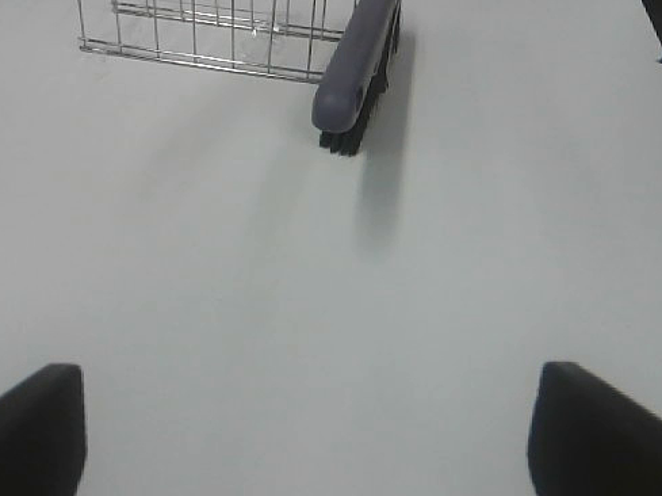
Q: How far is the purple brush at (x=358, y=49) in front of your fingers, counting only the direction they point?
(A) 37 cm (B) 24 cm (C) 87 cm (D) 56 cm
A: (A)
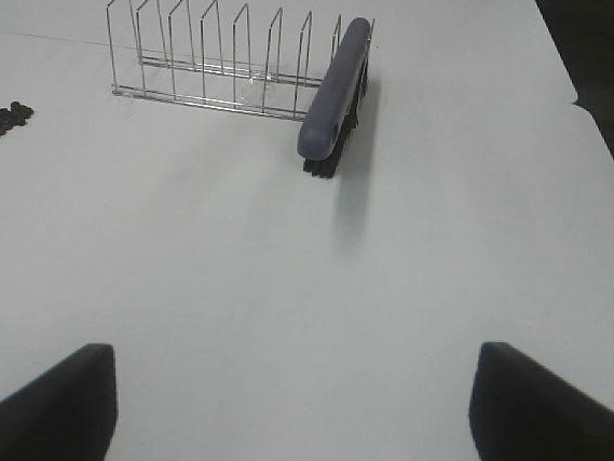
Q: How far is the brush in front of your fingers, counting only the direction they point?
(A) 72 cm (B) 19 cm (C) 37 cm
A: (C)
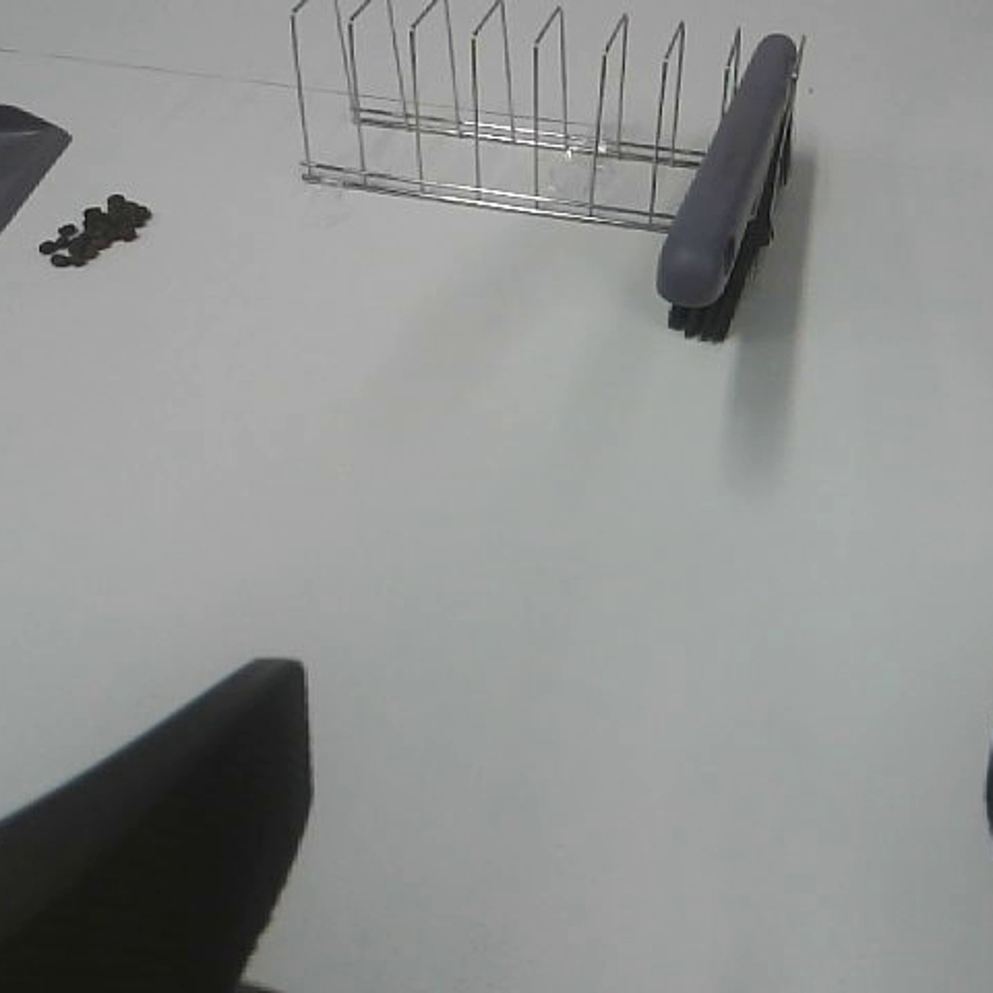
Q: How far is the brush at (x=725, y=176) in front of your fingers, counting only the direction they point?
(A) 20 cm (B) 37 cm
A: (B)
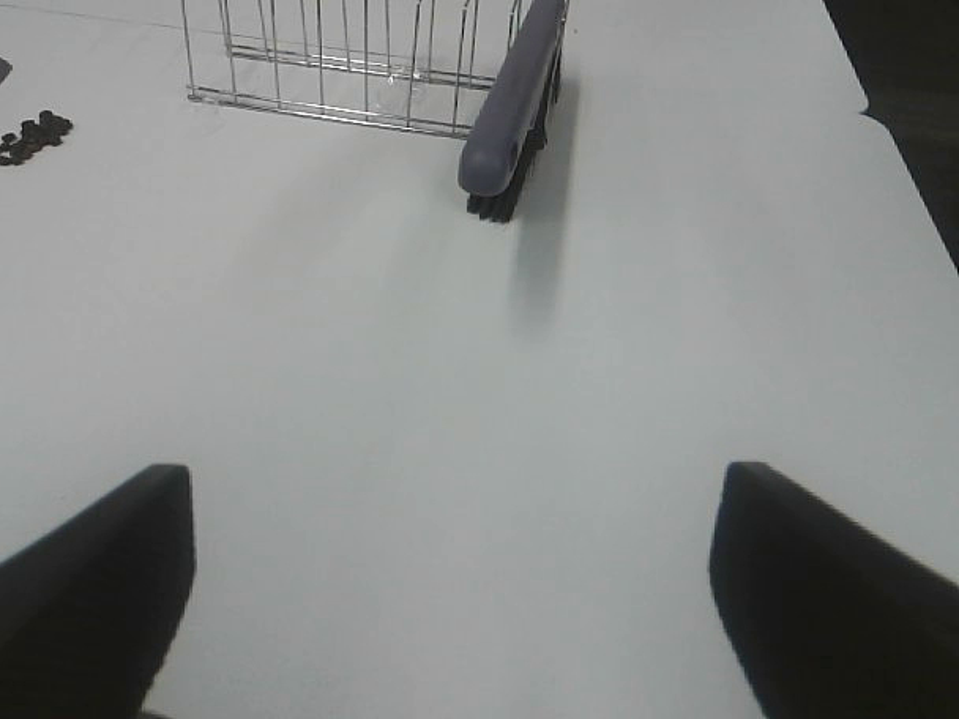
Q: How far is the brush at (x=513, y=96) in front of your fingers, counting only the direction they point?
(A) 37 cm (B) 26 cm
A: (A)
